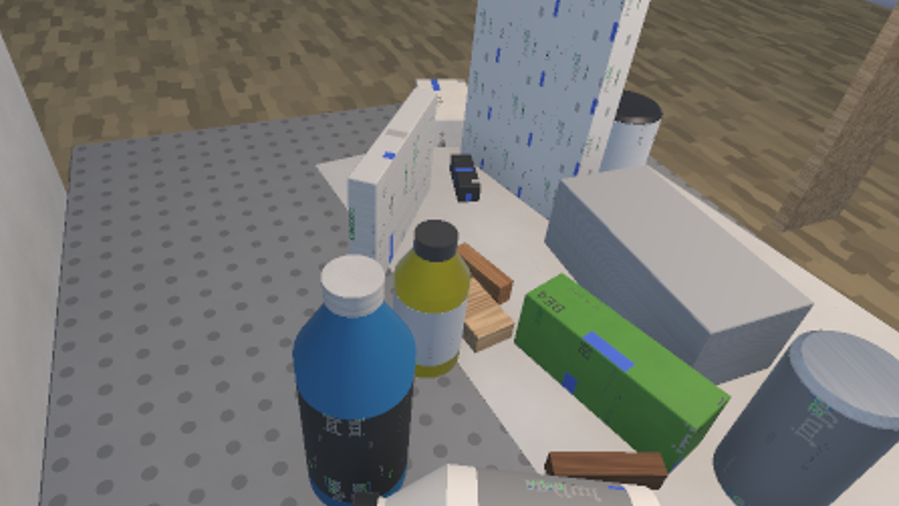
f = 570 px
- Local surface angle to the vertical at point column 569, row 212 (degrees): 0°
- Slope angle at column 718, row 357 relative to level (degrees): 90°
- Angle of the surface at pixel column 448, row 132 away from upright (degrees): 0°
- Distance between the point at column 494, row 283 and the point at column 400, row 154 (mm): 137 millimetres
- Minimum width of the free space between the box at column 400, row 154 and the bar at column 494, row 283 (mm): 54 millimetres
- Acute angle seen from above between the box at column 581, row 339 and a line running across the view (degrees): 50°
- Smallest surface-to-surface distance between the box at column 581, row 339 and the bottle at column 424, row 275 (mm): 46 millimetres
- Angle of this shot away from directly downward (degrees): 50°
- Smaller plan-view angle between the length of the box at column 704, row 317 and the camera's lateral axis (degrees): 67°
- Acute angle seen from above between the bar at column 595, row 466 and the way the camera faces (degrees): 82°
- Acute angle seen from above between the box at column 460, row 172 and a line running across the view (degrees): 82°
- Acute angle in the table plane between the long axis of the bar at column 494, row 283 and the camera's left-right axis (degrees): 50°
